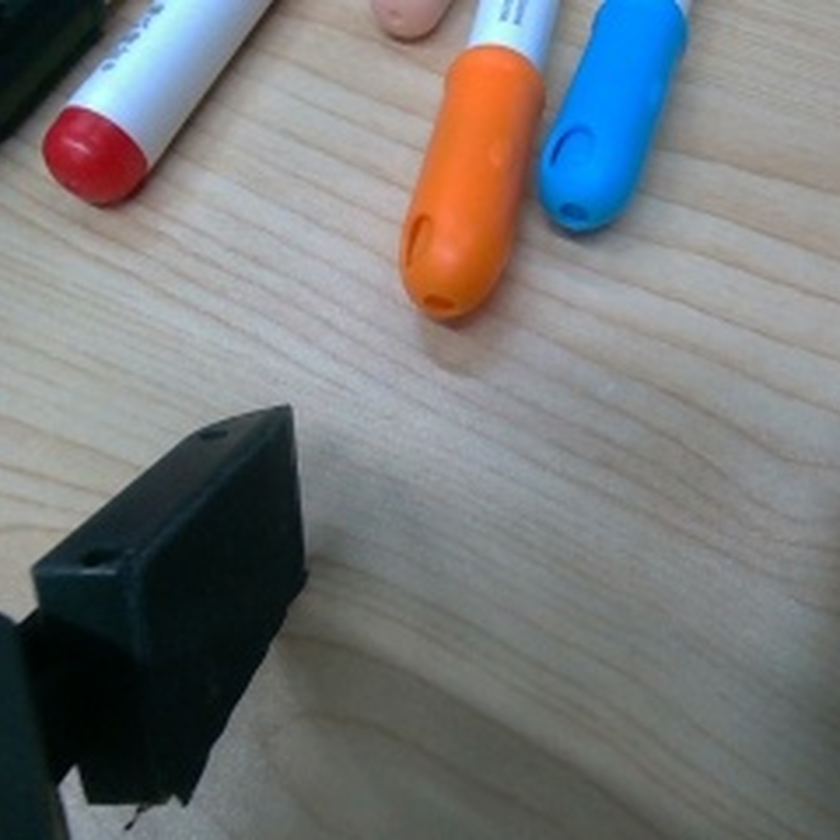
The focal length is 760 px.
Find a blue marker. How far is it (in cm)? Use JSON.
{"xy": [596, 145], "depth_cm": 11.8}
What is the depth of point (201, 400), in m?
0.115
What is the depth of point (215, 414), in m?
0.114
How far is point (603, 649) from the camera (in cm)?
9.8
